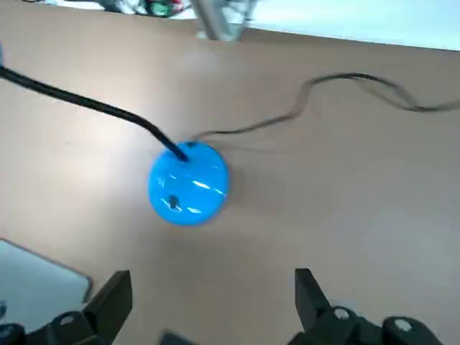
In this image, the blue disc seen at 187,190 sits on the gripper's left.
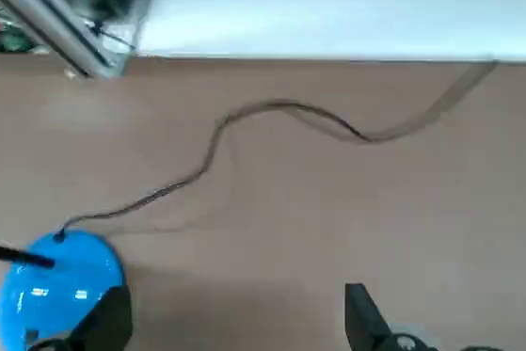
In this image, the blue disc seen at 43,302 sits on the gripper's left.
